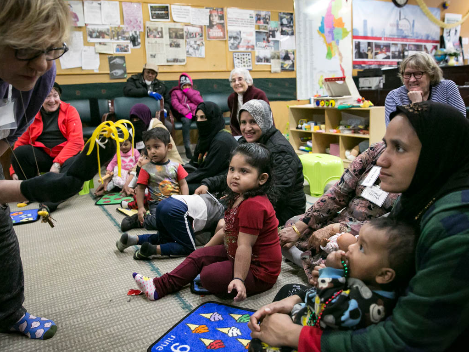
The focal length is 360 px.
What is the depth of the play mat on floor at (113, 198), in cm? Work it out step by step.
Endpoints: (96, 201), (132, 198)
Actual size ≈ 34.3 cm
Size in pixels = √((132 − 96)² + (201 − 198)²) = 36 px
Depth = focal length × actual size / size in pixels = 360 × 34.3 / 36 = 343.0 cm
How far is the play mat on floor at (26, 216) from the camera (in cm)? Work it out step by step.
Endpoints: (11, 218), (38, 215)
Actual size ≈ 22.4 cm
Size in pixels = √((38 − 11)² + (218 − 215)²) = 27 px
Depth = focal length × actual size / size in pixels = 360 × 22.4 / 27 = 298.7 cm
